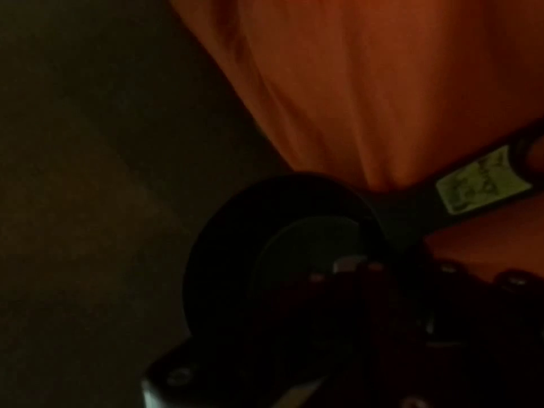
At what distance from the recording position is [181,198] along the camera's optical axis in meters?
0.28

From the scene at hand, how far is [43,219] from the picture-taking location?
262 mm

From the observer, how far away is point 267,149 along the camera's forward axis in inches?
12.20

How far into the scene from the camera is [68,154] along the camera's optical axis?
0.27m

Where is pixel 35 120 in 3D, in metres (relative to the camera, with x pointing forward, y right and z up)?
(0.272, -0.145, 0.052)

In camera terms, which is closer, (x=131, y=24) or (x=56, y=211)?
(x=56, y=211)

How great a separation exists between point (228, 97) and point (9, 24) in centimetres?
14.1

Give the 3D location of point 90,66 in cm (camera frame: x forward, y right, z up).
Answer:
(28.9, -11.9, 9.2)

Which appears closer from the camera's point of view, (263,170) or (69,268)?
(69,268)

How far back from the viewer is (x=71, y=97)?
0.28 metres

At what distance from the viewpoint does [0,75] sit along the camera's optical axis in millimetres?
272

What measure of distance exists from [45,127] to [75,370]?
0.15 m

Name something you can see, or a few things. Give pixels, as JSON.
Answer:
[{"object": "black measuring cup", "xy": [296, 212]}]

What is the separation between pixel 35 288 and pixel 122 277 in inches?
1.80

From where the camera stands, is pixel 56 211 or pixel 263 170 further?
pixel 263 170

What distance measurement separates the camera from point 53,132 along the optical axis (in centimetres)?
27.3

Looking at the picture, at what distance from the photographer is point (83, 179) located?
0.893 feet

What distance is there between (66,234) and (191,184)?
0.08 meters
